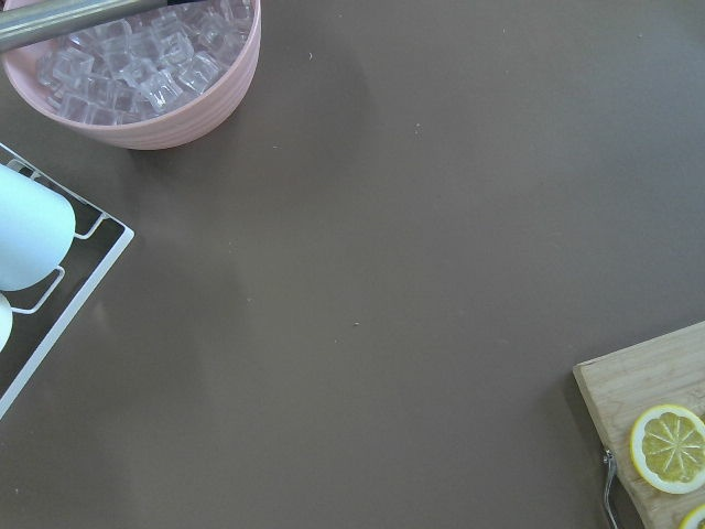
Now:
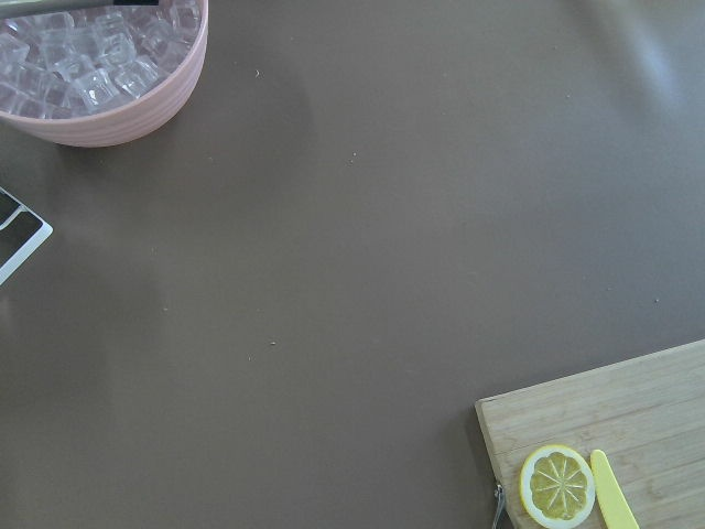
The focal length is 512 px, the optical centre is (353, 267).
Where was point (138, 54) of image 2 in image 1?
[195, 51]
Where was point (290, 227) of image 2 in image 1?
[360, 206]
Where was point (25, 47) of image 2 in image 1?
[90, 59]
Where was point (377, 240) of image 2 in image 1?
[450, 210]
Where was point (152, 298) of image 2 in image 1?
[235, 290]
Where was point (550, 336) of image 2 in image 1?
[647, 292]
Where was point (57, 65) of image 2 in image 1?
[122, 72]
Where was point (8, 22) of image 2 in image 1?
[71, 37]
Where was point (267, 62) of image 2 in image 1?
[318, 43]
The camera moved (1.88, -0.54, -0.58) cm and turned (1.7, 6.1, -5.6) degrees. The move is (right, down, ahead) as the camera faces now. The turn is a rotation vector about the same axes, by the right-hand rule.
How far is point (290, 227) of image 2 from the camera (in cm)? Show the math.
Same point in image 1: (360, 206)
Lens distortion: small
Without the rotation = (360, 206) rotated by (-1.7, -6.1, 5.6) degrees = (311, 219)
Parallax in x = 311 - 290 = 21 px
Pixels from centre = 311 - 353 = -42 px
Depth = (focal length * move right - pixels from centre * move ahead) / parallax = (512 * 1.88 - (-42) * (-0.58)) / 21 = (962.56 - 24.36) / 21 = 938.2 / 21 = 44.7 cm
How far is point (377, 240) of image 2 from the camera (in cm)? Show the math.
Same point in image 1: (450, 210)
Lens distortion: small
Without the rotation = (450, 210) rotated by (-1.7, -6.1, 5.6) degrees = (399, 233)
Parallax in x = 399 - 377 = 22 px
Pixels from centre = 399 - 353 = 46 px
Depth = (focal length * move right - pixels from centre * move ahead) / parallax = (512 * 1.88 - 46 * (-0.58)) / 22 = (962.56 - (-26.68)) / 22 = 989.24 / 22 = 45.0 cm
